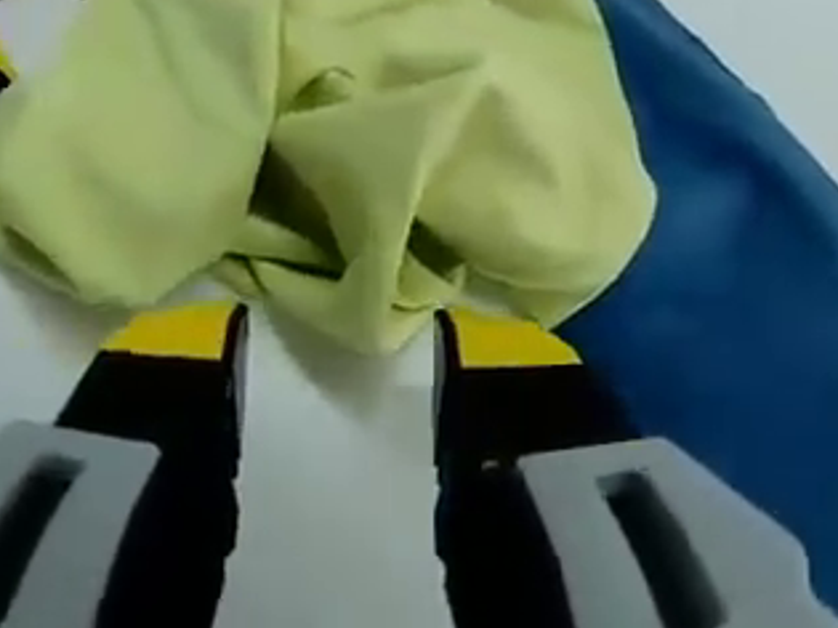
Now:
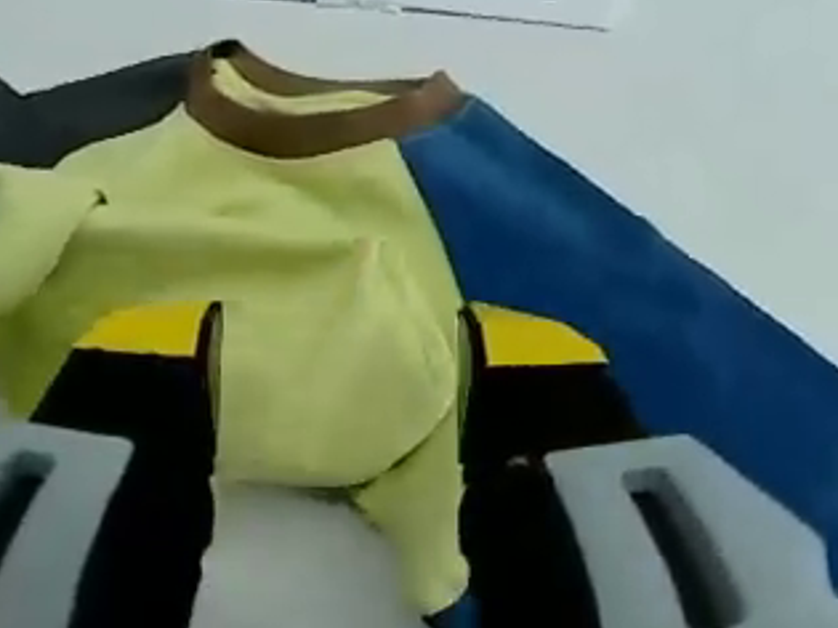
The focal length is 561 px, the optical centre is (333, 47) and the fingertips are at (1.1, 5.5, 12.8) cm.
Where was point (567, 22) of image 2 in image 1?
out of view
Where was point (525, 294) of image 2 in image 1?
[668, 104]
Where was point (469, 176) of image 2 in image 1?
[634, 18]
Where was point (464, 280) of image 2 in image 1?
[622, 81]
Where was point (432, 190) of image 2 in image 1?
[605, 16]
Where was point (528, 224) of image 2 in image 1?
[677, 59]
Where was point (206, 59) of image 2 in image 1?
out of view
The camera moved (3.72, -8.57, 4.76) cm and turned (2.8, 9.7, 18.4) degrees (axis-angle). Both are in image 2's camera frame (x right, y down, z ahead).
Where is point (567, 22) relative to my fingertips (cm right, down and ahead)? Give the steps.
Match in image 1: out of view, so can't triangulate
Depth by eye ≈ 27.1 cm
Right of the camera ≈ 12.1 cm
Down from the camera ≈ -1.3 cm
Offset = (right, down, depth) − fingertips = (12.1, -1.3, 27.1) − (1.1, 5.5, 12.8) = (11.0, -6.8, 14.3) cm
Between the fingers? no
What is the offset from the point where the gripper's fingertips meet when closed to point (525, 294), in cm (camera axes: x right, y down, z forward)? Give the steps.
Match in image 1: (668, 104)
Lens distortion: too large to triangulate
Depth by eye ≈ 16.5 cm
Right of the camera ≈ 6.3 cm
Down from the camera ≈ 8.1 cm
Offset = (right, down, depth) − fingertips = (6.3, 8.1, 16.5) − (1.1, 5.5, 12.8) = (5.2, 2.6, 3.7) cm
Between the fingers? no
